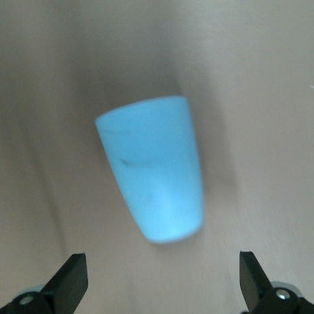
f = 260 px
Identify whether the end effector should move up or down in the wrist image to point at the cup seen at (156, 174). up
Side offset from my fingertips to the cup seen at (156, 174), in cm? 0.6 cm to the left
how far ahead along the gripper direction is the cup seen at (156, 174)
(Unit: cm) around 2.1 cm
